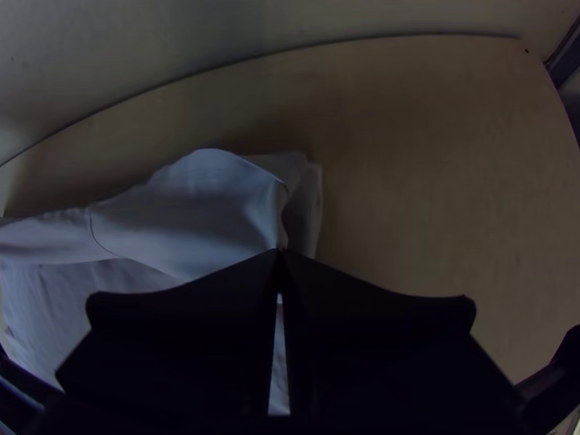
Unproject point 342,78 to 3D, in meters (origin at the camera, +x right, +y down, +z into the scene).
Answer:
(0.051, -0.129, 0.232)

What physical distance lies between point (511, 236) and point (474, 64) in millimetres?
177

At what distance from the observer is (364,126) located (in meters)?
0.224

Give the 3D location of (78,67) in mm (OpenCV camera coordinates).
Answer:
(-250, -168, 218)

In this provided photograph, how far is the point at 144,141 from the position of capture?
0.861 feet

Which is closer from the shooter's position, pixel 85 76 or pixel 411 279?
pixel 411 279

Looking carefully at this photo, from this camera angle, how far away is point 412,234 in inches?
8.14

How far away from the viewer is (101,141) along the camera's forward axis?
27.7 cm

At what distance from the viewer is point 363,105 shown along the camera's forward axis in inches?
8.90

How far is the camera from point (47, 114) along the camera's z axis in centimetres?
28.1

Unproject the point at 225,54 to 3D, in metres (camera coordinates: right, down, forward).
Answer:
(-0.069, -0.175, 0.256)

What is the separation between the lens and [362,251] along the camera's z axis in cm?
21.3

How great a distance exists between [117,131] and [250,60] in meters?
0.181

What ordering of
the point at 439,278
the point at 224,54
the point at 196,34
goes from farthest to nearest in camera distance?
the point at 224,54, the point at 196,34, the point at 439,278

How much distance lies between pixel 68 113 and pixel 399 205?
17.66 inches

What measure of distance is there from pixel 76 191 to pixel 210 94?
217mm

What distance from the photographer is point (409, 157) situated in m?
0.214

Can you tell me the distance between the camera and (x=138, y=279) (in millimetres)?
220

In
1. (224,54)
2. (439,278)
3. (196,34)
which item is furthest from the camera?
(224,54)

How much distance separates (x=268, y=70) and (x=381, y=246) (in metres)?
0.196

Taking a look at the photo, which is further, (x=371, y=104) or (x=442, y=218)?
(x=371, y=104)

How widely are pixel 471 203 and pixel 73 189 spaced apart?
44.1 centimetres

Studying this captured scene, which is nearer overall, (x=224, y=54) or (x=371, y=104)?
(x=371, y=104)
